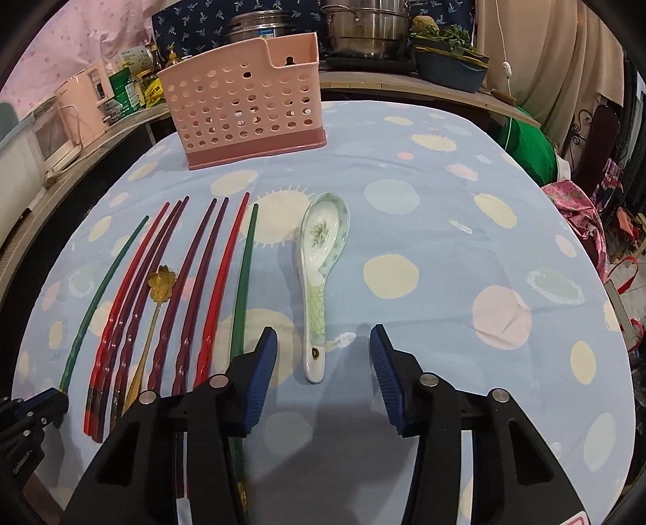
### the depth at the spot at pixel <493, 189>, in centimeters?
21.0 cm

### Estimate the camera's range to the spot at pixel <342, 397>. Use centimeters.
11.2 cm

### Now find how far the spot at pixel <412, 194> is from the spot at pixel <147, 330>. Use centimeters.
23.5 cm

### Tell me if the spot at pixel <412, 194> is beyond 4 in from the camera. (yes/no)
Yes

